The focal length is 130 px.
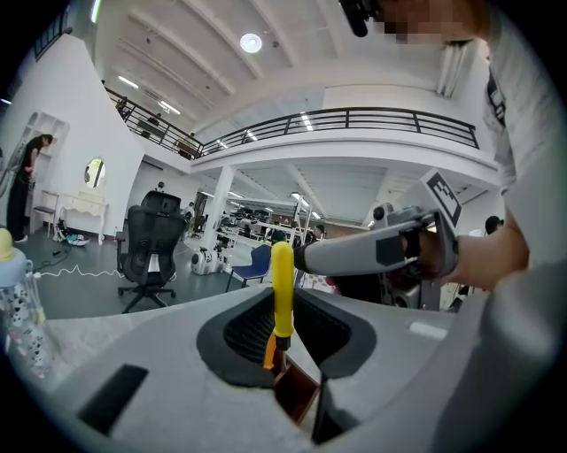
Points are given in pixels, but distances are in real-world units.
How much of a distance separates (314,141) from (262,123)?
79.22 inches

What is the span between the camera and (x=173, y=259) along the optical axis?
1.094 meters

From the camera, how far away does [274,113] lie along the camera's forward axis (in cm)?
475.5

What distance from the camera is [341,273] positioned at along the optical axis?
8.3 cm

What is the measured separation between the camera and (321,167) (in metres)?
2.919

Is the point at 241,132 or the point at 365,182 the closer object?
the point at 365,182

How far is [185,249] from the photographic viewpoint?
3.284 m

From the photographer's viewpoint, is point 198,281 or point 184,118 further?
point 184,118

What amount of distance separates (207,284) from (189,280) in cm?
30.8

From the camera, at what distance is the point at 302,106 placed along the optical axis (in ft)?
13.781

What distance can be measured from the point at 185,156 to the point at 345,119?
5452 millimetres

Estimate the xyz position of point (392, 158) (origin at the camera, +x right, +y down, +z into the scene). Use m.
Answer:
(1.547, -0.928, 1.505)

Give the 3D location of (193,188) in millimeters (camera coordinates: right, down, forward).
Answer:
(-4019, -1566, 5175)

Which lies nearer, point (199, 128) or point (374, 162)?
point (374, 162)

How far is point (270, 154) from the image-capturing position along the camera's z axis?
248.6cm

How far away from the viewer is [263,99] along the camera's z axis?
3.484 metres

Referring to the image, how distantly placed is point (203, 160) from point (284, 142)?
2.999m
